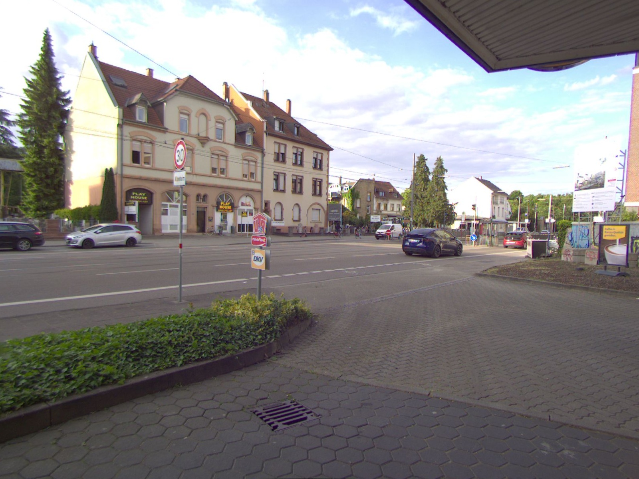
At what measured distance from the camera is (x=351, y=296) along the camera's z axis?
31.4 ft

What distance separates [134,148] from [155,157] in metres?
5.05

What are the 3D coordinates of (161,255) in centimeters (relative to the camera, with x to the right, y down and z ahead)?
(-704, 69, 1736)

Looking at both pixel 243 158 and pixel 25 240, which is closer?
pixel 25 240

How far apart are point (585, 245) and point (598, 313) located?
13.9 meters

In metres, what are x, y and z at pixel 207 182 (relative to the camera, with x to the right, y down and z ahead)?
(-11.14, -5.48, 38.91)

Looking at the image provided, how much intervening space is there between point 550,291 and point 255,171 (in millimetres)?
37470

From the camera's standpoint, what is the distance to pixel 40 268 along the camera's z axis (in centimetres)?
1245

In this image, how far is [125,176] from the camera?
32.8 meters

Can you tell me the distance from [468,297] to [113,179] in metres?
31.3

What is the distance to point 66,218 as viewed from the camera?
117ft

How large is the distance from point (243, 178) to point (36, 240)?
2329 cm

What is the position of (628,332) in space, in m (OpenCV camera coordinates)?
(4.62, 1.34, 5.99)

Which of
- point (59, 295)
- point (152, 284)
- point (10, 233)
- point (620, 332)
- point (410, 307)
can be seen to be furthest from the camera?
point (10, 233)

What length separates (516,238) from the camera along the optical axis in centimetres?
3481

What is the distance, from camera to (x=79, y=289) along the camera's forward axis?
30.8ft

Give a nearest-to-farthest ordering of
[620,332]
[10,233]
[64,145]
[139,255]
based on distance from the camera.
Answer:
[620,332] < [139,255] < [10,233] < [64,145]

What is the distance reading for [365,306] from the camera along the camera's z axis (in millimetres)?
8300

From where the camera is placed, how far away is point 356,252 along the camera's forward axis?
22344 millimetres

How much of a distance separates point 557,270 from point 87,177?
3742cm

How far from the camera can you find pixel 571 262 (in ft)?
53.9

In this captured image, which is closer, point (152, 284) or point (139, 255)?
point (152, 284)

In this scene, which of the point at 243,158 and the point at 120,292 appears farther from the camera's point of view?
the point at 243,158
